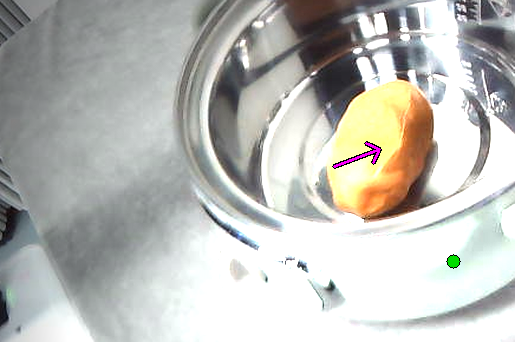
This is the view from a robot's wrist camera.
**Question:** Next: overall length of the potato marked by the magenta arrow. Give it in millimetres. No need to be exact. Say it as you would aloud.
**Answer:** ninety millimetres

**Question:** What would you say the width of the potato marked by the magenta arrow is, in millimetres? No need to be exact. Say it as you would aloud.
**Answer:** sixty-two millimetres

